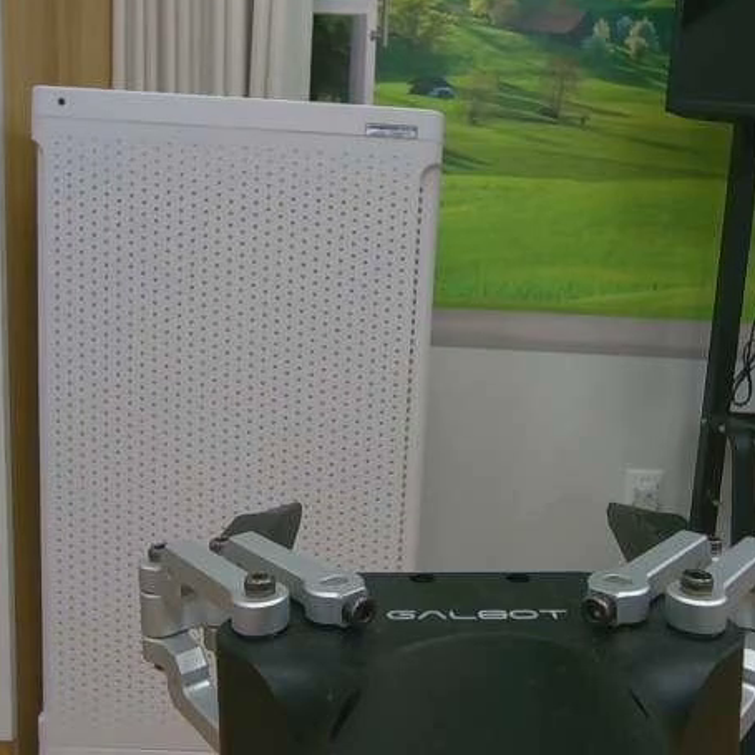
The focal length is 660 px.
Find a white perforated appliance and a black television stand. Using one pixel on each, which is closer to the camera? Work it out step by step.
White perforated appliance: at (238, 248), depth: about 89.5 cm
Black television stand: at (724, 427), depth: about 126.0 cm
Comparison: 89.5 < 126.0
Answer: white perforated appliance
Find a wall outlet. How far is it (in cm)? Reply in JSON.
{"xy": [642, 482], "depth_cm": 147.1}
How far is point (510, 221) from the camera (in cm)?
140.3
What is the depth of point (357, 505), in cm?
94.3
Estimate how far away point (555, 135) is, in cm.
137.9
